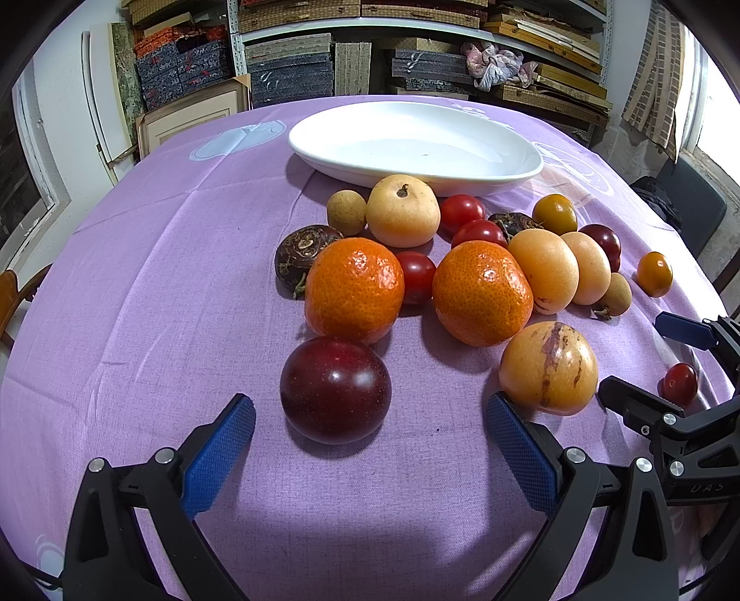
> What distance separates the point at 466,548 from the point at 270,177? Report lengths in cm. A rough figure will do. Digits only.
31
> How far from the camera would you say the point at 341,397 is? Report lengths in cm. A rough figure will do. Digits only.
9
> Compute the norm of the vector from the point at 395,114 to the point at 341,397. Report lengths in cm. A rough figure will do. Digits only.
37
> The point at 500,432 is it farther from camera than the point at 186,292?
no
